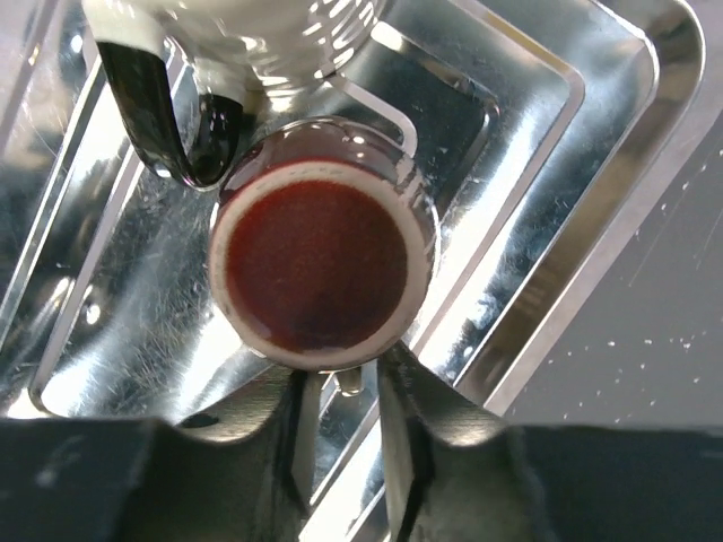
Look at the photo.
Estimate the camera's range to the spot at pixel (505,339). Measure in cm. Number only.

18.1

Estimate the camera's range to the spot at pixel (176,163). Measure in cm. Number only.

11.2

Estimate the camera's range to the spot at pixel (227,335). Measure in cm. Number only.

17.9

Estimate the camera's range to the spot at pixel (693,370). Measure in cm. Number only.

18.9

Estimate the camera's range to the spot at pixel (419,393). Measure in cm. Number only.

8.9

